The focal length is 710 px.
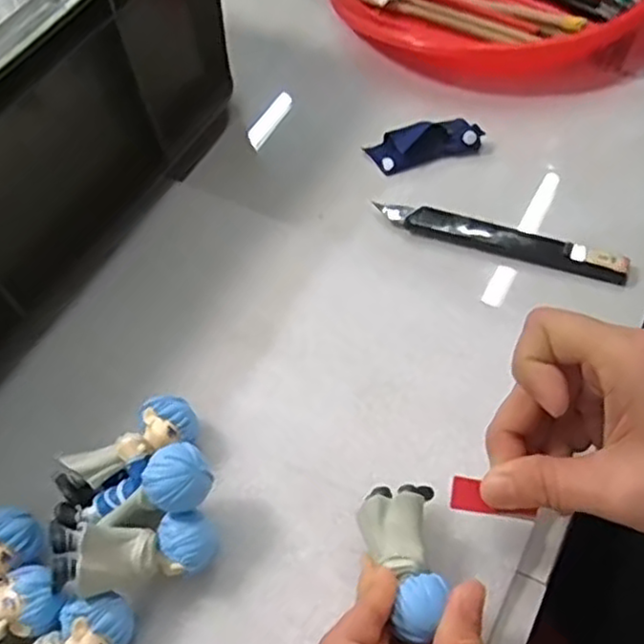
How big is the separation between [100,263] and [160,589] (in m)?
0.187

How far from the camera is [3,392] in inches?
14.84

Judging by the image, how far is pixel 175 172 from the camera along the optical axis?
436mm

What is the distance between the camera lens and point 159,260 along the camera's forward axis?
1.343ft

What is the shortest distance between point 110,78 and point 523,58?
239 mm

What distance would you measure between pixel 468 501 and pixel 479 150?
0.233 metres

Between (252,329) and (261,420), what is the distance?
0.054 m

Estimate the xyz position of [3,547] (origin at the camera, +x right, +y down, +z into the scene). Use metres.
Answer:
(-0.128, 0.092, 0.297)

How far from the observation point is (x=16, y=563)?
29.7 cm

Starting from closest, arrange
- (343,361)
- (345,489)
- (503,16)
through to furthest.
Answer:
1. (345,489)
2. (343,361)
3. (503,16)

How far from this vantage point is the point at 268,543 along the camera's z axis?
0.307 meters

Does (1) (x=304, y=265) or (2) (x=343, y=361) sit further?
(1) (x=304, y=265)

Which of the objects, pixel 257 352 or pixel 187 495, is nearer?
pixel 187 495

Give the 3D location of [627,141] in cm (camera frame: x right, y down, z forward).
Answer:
(18.5, -10.8, 41.8)

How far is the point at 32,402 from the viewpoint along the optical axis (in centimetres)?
37.5

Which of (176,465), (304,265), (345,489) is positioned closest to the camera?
(176,465)

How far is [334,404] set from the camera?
33.9cm

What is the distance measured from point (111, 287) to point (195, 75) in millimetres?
132

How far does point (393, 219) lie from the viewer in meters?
0.399

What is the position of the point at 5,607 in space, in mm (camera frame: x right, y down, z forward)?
(-120, 111, 279)

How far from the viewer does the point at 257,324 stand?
0.372 metres

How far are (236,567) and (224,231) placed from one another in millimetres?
190

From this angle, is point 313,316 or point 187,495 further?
point 313,316
